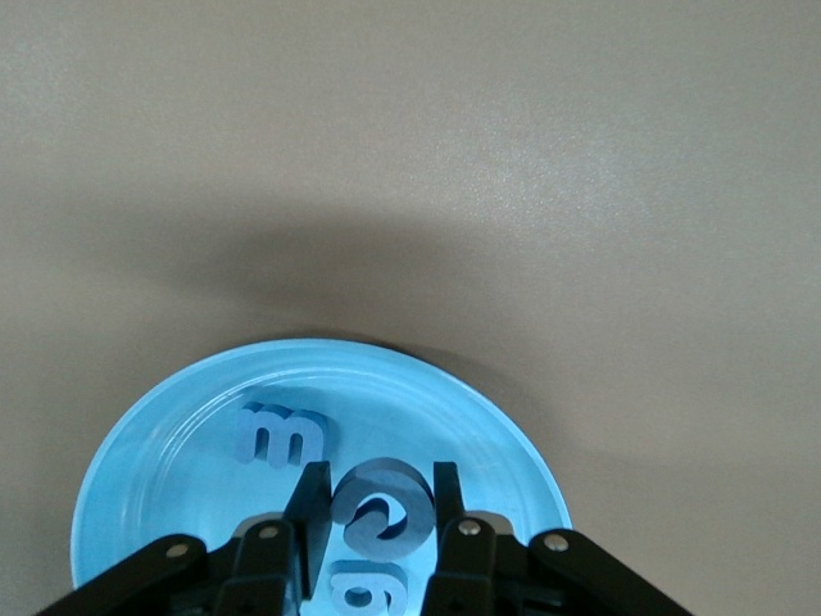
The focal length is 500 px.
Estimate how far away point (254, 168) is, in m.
0.187
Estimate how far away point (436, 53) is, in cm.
17.7
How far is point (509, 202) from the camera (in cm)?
18.6
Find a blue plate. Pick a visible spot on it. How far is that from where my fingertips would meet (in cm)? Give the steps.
Where the fingertips would meet: pixel (380, 490), depth ~ 16.4 cm
Blue plate: pixel (177, 467), depth ~ 20.2 cm
Ahead = object depth - fingertip depth = 20.2 - 16.4 = 3.8 cm
Right of the fingertips ~ -8.6 cm
Down from the fingertips ~ 0.5 cm
Total distance = sqrt(ahead**2 + right**2 + down**2) = sqrt(3.8**2 + (-8.6)**2 + 0.5**2) = 9.4 cm
